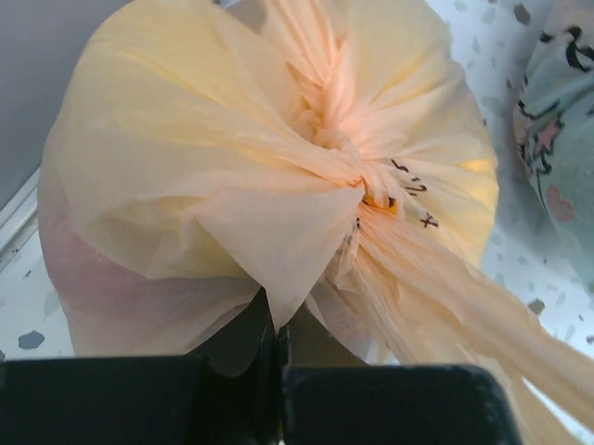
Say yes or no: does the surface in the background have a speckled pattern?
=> Yes, it is speckled.
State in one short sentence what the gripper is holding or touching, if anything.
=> The gripper appears to be holding part of a thin, peach-colored plastic bag.
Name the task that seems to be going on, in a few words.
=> Picking up or moving a tied plastic bag
What's the range from the camera to the spot at (393, 157) in meters? No need to be exact. Leave out the unit.
=> 0.16
